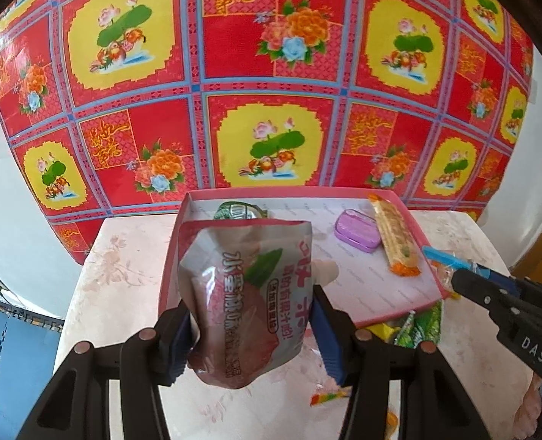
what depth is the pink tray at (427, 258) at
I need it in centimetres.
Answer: 22.7
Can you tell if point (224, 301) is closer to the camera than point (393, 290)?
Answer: yes
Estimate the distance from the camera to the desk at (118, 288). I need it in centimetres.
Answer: 19.2
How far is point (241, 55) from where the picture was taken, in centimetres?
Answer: 17.3
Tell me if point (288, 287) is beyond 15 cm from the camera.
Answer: no
